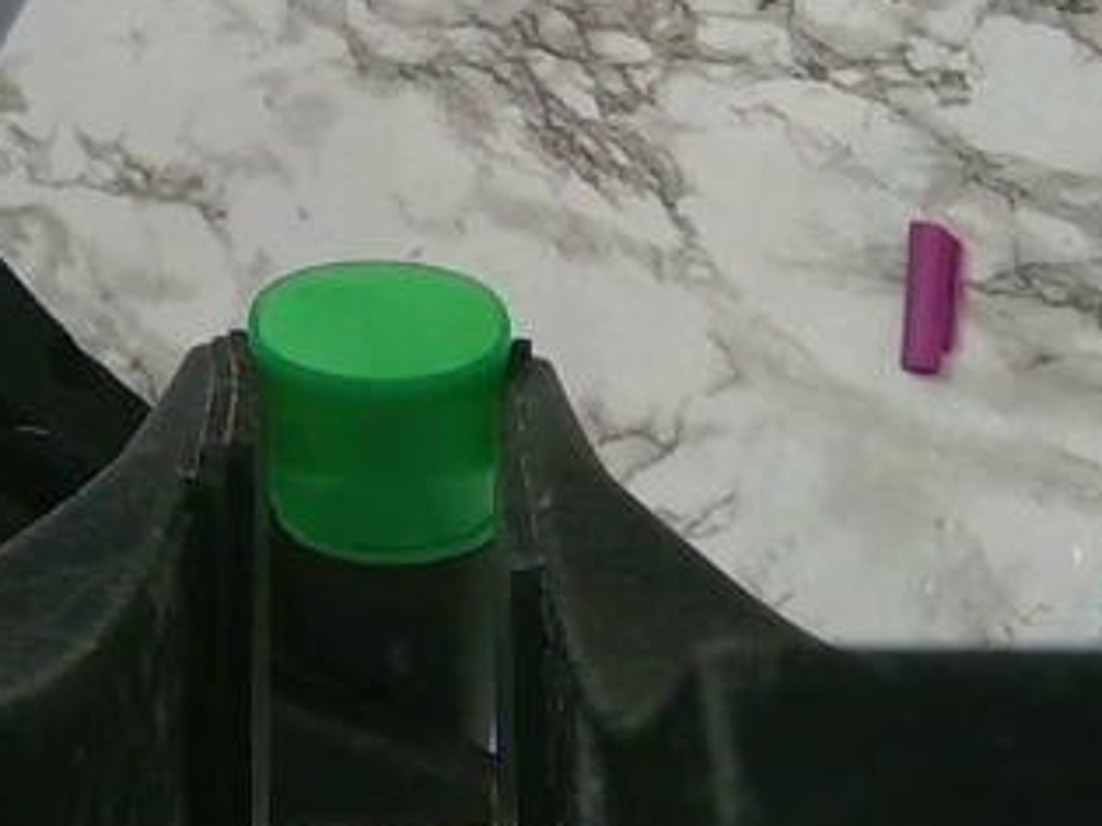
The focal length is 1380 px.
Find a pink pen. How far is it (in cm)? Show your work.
Position in the image: (935, 257)
Edges: (927, 373), (936, 227)
Size in pixels = sqrt((936 - 927)^2 + (373 - 227)^2) = 146 px
Real size: about 4.1 cm
Distance = focal length * real size / size in pixels = 1380 * 4.1 / 146 = 38.8 cm
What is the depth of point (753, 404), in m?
0.40
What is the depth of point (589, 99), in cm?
46.7
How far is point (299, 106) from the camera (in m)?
0.54
